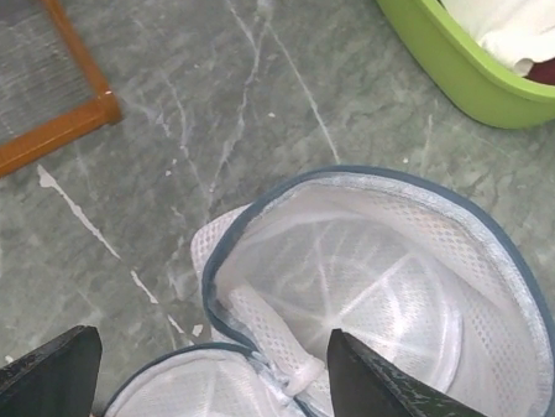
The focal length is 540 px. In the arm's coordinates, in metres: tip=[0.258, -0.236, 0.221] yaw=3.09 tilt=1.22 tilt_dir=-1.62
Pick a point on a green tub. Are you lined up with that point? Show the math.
Green tub: pixel (511, 103)
Spot straight below the gripper: (226, 398)
Offset right in the picture ≈ 0.189 m
Offset up in the picture ≈ 0.197 m
Picture right, in the arm's axes = (cos(yaw), sin(yaw)) = (cos(3.09), sin(3.09)) = (-0.999, 0.052)
Picture up, in the arm's axes = (-sin(yaw), cos(yaw)) = (-0.052, -0.999)
Move = offset right × picture right + offset up × picture up = 0.189 × (-0.999, 0.052) + 0.197 × (-0.052, -0.999) = (-0.199, -0.187) m
New position = tip + move = (0.258, -0.236) + (-0.199, -0.187) = (0.059, -0.423) m
Distance to move = √((-0.199)² + (-0.187)²) = 0.273 m
Lined up (within 0.02 m)? 0.273 ≥ 0.02, so no
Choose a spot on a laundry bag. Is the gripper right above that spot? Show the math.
Laundry bag: pixel (365, 254)
Spot straight below the gripper: (226, 398)
Offset right in the picture ≈ 0.093 m
Offset up in the picture ≈ 0.103 m
Picture right, in the arm's axes = (cos(yaw), sin(yaw)) = (cos(3.09), sin(3.09)) = (-0.999, 0.052)
Picture up, in the arm's axes = (-sin(yaw), cos(yaw)) = (-0.052, -0.999)
Move = offset right × picture right + offset up × picture up = 0.093 × (-0.999, 0.052) + 0.103 × (-0.052, -0.999) = (-0.098, -0.098) m
New position = tip + move = (0.258, -0.236) + (-0.098, -0.098) = (0.160, -0.334) m
Distance to move = √((-0.098)² + (-0.098)²) = 0.139 m
Lined up (within 0.02 m)? 0.139 ≥ 0.02, so no
